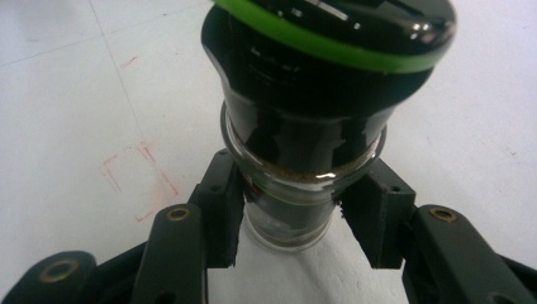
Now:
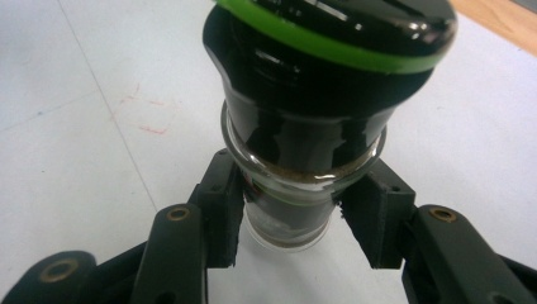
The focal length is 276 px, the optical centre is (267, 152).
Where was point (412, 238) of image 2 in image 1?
on the gripper
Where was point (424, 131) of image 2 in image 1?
[513, 44]
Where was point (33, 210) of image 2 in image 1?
[174, 79]
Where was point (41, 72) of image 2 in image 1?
out of view
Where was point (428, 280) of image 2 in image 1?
on the gripper
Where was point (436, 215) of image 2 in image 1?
on the gripper
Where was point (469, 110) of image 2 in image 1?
out of view
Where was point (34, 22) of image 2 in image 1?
out of view
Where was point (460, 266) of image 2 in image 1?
on the gripper
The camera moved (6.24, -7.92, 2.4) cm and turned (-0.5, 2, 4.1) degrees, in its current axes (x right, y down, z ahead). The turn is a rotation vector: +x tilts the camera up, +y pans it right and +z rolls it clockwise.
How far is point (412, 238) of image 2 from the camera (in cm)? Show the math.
In image 1: it moves with the camera, so can't triangulate
Depth by eye ~ 7.0 cm
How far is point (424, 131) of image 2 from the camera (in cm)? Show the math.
In image 1: (513, 44)
Lens distortion: small
Corrected for the turn = (513, 44) rotated by (0.5, -2, -4.1) degrees = (489, 28)
Disparity in y = 28 - 131 = -103 px
Pixels from centre = 28 - 152 = -124 px
Depth = (focal length * move down - pixels from centre * move ahead) / disparity = (276 * (-7.92) - (-124) * 2.4) / (-103) = (-2185.92 - (-297.6)) / (-103) = -1888.32 / (-103) = 18.3 cm
